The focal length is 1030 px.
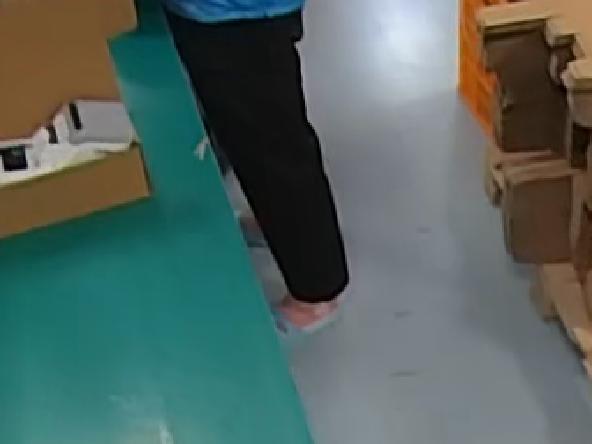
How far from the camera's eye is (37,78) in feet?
4.142

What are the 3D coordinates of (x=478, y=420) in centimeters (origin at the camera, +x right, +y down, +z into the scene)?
(34.5, 37.6, 192.6)

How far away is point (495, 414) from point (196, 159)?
3.003 feet

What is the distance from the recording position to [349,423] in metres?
1.906

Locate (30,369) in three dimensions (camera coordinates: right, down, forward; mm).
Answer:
(-268, 150, 1074)

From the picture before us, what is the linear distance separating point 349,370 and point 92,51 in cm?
100.7

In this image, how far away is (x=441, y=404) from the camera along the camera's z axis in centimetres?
195.1

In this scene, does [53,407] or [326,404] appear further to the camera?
[326,404]

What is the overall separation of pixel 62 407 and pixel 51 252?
24.1 cm

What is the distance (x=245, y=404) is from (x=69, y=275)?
0.287 m

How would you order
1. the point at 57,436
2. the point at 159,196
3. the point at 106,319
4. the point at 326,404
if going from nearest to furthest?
the point at 57,436
the point at 106,319
the point at 159,196
the point at 326,404

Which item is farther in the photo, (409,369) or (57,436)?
(409,369)

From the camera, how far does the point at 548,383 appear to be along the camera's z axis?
6.553 feet

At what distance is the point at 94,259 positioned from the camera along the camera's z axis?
118.9 cm

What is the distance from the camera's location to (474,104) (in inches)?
108.93

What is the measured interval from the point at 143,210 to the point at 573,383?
43.26 inches

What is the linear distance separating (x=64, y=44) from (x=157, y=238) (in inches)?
9.79

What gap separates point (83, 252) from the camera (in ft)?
3.929

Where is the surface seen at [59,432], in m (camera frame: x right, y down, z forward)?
(-0.220, 0.197, 0.987)

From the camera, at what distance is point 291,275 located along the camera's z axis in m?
2.110

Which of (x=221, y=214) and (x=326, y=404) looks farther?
(x=326, y=404)

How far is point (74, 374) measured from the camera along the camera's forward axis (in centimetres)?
105.5

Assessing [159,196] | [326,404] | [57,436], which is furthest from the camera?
[326,404]
